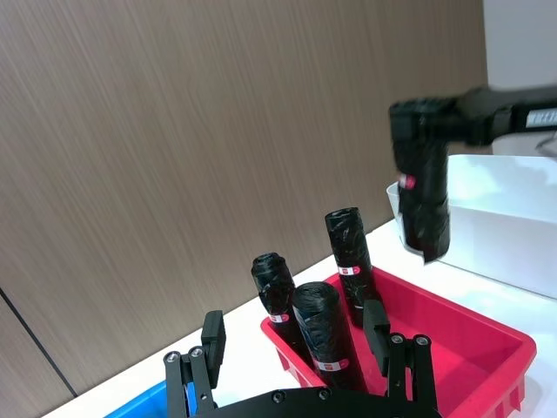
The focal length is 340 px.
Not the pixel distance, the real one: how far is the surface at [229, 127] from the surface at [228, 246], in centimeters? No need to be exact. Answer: Close to 20 cm.
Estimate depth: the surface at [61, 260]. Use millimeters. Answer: Depth: 476 mm.
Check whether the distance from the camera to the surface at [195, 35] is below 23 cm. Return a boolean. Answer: False
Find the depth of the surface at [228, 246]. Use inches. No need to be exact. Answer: It's roughly 23 in from the lens.
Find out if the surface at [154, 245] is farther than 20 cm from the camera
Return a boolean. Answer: True
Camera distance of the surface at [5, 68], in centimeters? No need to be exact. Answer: 42 cm from the camera.
